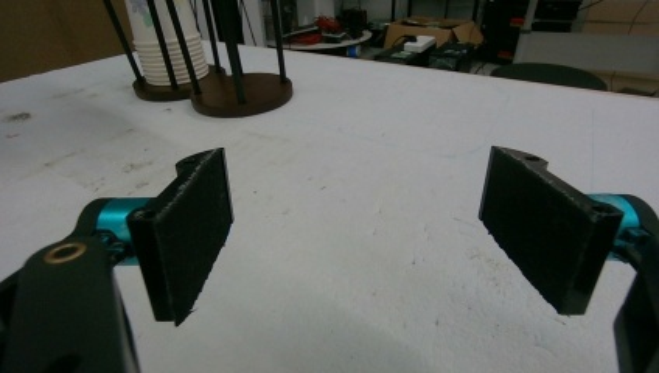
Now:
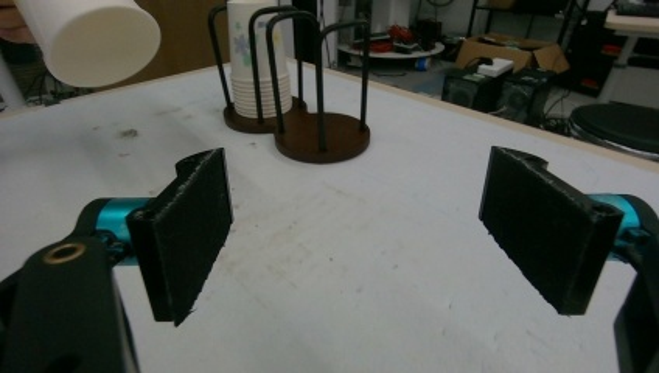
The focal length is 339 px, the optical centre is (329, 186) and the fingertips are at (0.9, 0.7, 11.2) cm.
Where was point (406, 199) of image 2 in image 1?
[332, 133]
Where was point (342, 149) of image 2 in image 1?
[263, 99]
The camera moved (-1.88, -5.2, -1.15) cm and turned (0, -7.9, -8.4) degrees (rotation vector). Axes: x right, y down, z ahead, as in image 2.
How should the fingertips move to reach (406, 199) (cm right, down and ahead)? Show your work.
In image 1: (332, 133)
Lens distortion: small
With the camera's turn undone = (332, 133) rotated by (0, 7.9, 8.4) degrees = (387, 137)
Shift in y = 137 - 199 = -62 px
Pixels from centre = 137 - 186 = -49 px
Depth = (focal length * move down - pixels from centre * move ahead) / shift = (339 * (-5.2) - (-49) * (-1.15)) / (-62) = (-1762.8 - 56.35) / (-62) = -1819.15 / (-62) = 29.3 cm
Right of the camera = (x - centre x) * depth / focal length = (406 - 329) * 29.3 / 339 = 6.7 cm
Down from the camera = (y - centre y) * depth / focal length = (199 - 186) * 29.3 / 339 = 1.1 cm
Offset = (right, down, depth) - fingertips = (6.7, 1.1, 29.3) - (0.9, 0.7, 11.2) = (5.8, 0.4, 18.1) cm
If I closed now, would that point be between the fingertips? no
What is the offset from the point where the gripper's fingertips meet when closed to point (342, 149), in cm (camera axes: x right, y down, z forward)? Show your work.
In image 1: (263, 99)
Lens distortion: small
With the camera's turn undone = (263, 99) rotated by (0, 7.9, 8.4) degrees = (324, 95)
Shift in y = 95 - 149 = -54 px
Pixels from centre = 95 - 186 = -91 px
Depth = (focal length * move down - pixels from centre * move ahead) / shift = (339 * (-5.2) - (-91) * (-1.15)) / (-54) = (-1762.8 - 104.65) / (-54) = -1867.45 / (-54) = 34.6 cm
Right of the camera = (x - centre x) * depth / focal length = (342 - 329) * 34.6 / 339 = 1.3 cm
Down from the camera = (y - centre y) * depth / focal length = (149 - 186) * 34.6 / 339 = -3.8 cm
Offset = (right, down, depth) - fingertips = (1.3, -3.8, 34.6) - (0.9, 0.7, 11.2) = (0.4, -4.5, 23.4) cm
If I closed now, would that point be between the fingertips? no
